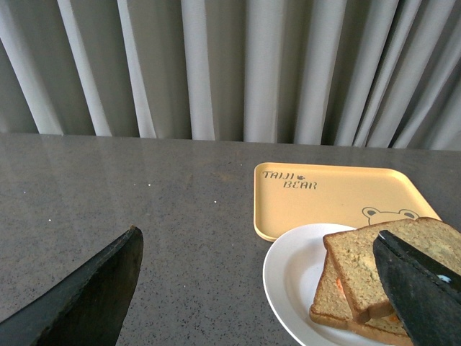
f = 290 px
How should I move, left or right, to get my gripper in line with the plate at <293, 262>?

right

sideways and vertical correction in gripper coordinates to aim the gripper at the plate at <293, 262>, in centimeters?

right by 7.5 cm, then down by 21.9 cm

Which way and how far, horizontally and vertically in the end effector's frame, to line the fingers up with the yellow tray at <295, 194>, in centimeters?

right by 11.2 cm, then down by 22.4 cm

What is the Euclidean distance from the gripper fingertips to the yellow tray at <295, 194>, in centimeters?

44.2 cm

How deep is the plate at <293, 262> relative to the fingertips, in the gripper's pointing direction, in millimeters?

194 mm

